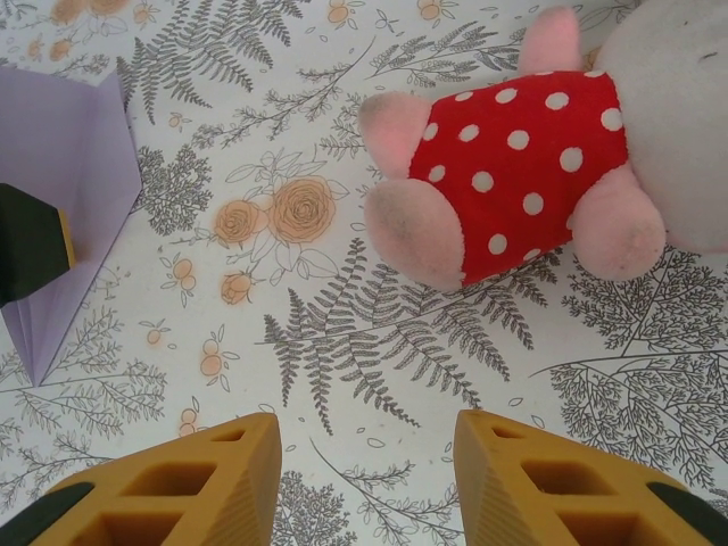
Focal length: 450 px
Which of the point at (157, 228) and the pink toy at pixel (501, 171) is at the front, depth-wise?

the pink toy at pixel (501, 171)

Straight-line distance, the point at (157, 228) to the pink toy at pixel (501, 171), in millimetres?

about 212 millimetres

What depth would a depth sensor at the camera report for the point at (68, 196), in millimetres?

about 302 millimetres

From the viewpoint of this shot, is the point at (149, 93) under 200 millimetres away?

nope

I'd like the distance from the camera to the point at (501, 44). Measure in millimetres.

about 244 millimetres

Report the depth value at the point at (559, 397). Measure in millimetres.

about 197 millimetres

